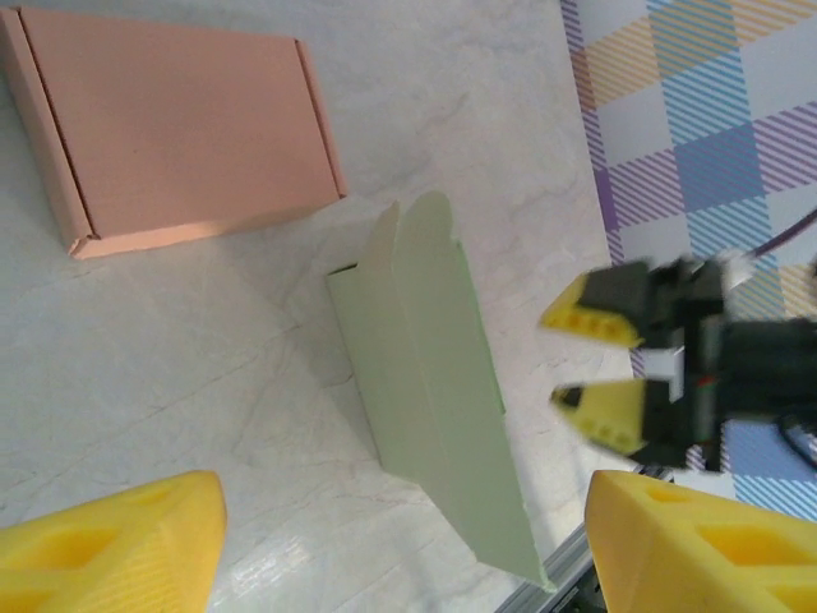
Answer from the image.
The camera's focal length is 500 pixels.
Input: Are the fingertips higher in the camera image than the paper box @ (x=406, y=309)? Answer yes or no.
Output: No.
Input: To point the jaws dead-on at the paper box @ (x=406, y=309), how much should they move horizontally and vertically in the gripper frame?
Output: Right by 0.2 centimeters / down by 4.2 centimeters.
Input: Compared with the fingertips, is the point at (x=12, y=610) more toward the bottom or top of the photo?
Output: Bottom.
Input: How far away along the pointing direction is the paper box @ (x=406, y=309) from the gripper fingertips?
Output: 16.4 centimeters.
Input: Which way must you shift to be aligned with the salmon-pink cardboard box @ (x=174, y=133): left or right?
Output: Left.
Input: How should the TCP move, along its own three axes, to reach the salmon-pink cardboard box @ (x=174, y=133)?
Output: Left by 11.4 centimeters / up by 4.2 centimeters / forward by 19.4 centimeters.
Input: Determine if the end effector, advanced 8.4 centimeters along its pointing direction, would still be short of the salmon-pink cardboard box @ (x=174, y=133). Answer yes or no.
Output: Yes.
